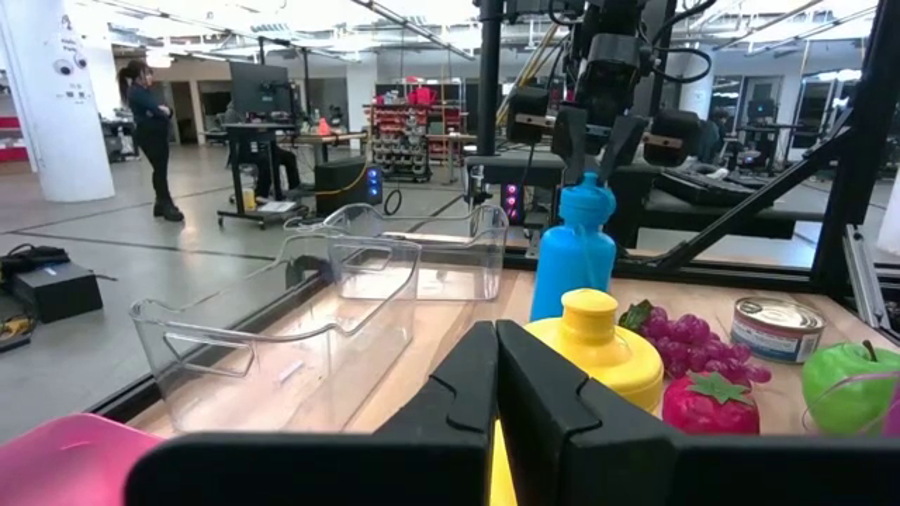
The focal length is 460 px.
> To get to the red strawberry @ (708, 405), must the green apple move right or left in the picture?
Left
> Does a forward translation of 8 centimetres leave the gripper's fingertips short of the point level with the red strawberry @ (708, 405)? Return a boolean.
True
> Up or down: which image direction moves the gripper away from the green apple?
Up
